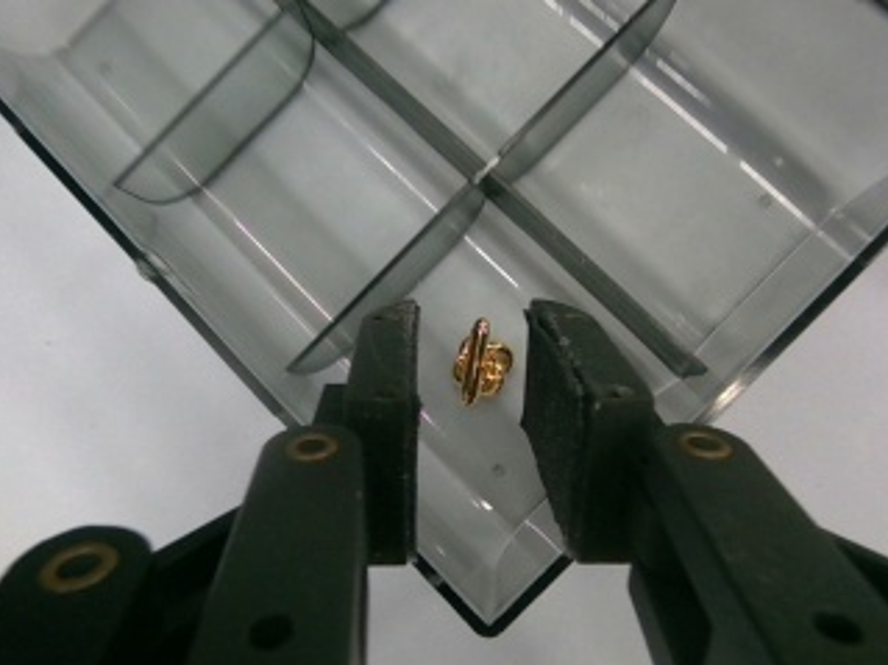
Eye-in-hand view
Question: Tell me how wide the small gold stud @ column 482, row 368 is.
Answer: 0.5 in

